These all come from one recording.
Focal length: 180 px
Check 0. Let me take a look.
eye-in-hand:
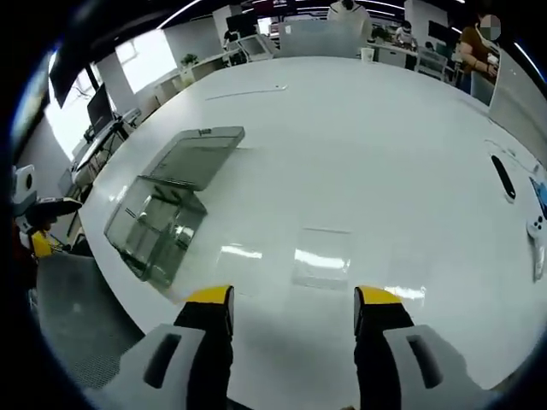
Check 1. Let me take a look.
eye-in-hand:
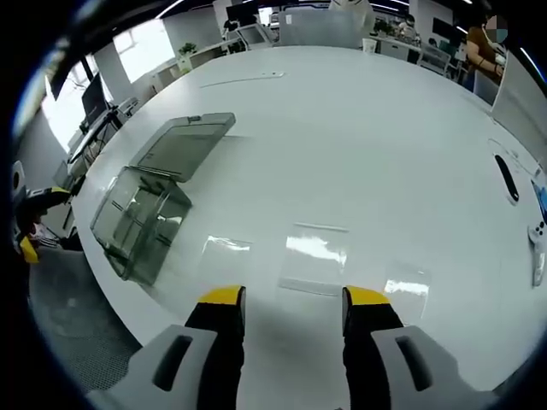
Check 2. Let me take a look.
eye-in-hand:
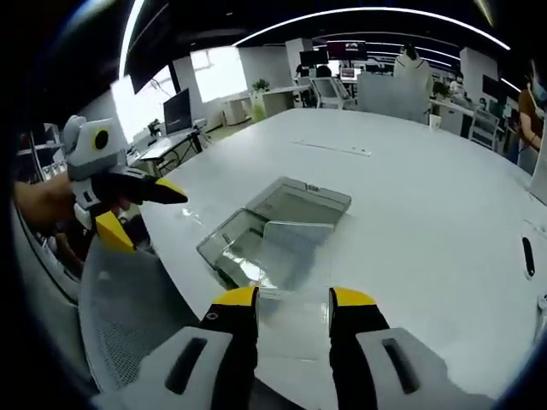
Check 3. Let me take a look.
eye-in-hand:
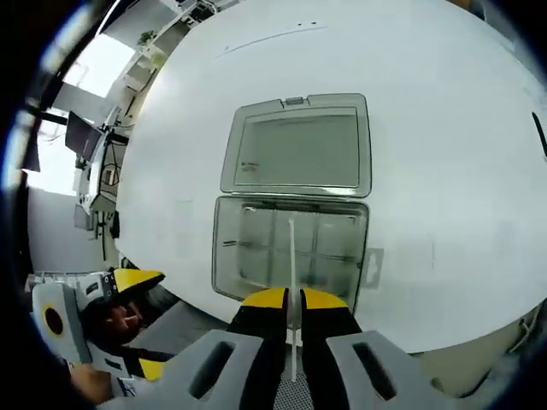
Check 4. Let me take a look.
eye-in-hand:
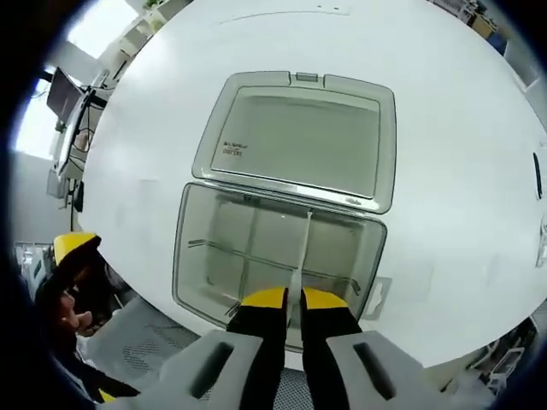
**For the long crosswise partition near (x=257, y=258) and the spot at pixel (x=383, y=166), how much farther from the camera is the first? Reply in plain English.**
The camera's distance to the long crosswise partition near (x=257, y=258) is greater than its distance to the spot at pixel (x=383, y=166) by 4.5cm.

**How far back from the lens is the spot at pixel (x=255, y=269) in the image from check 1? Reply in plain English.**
Measured from the camera, the spot at pixel (x=255, y=269) in the image from check 1 is 14.6cm away.

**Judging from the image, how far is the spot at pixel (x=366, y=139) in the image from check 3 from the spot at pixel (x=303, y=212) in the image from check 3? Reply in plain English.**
Straight-line distance, the spot at pixel (x=366, y=139) in the image from check 3 to the spot at pixel (x=303, y=212) in the image from check 3: 10.6cm.

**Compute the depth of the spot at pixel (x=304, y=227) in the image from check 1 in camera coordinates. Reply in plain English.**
The estimated depth of the spot at pixel (x=304, y=227) in the image from check 1 from the camera is 16.1cm.

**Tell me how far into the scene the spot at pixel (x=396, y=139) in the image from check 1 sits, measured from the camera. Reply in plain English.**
The spot at pixel (x=396, y=139) in the image from check 1 sits 21.0cm from the camera.

